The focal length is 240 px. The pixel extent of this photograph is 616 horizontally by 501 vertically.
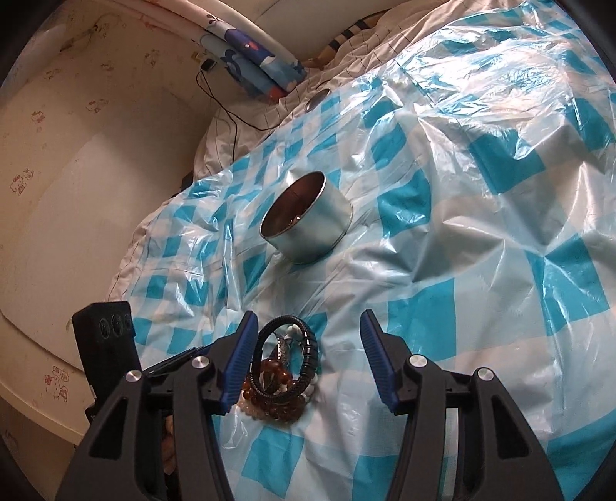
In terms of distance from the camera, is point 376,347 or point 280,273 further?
point 280,273

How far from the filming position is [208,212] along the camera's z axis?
56.8 centimetres

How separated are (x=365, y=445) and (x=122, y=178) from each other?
42.36 inches

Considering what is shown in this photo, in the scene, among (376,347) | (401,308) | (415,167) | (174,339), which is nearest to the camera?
(376,347)

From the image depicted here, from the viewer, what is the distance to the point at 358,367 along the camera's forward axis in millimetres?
148

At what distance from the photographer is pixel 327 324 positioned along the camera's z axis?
191mm

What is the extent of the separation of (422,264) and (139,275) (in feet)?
1.946

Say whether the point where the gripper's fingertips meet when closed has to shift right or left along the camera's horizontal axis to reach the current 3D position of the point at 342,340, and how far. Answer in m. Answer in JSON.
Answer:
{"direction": "right", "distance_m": 0.024}

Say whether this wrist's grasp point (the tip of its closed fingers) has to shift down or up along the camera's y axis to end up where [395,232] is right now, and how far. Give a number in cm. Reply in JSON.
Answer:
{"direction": "up", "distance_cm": 5.8}

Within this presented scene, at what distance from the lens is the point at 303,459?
12.3 centimetres

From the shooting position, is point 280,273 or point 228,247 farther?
point 228,247

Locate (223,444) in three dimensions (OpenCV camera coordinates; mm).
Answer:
(-83, 181, 166)

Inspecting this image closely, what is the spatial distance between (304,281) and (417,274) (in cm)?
11.3

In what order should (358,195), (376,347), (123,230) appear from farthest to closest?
(123,230) → (358,195) → (376,347)

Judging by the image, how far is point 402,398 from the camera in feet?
0.206

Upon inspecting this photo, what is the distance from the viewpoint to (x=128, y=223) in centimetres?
69.4

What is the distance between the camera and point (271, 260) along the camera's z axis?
12.14 inches

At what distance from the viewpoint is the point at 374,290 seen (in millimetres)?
177

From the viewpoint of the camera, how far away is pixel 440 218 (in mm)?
146

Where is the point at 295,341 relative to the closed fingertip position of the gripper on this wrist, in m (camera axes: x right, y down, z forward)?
(-0.013, 0.040, 0.079)

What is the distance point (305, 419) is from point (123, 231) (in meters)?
0.892

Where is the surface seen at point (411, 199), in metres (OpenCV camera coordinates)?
(0.088, -0.050, 0.185)

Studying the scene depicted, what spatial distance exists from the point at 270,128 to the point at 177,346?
28.71 inches

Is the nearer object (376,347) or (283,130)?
(376,347)

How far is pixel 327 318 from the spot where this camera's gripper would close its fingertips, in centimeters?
6.8

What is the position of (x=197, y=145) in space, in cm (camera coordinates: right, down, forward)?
(-55.8, -56.2, 98.9)

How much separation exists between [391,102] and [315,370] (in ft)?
1.255
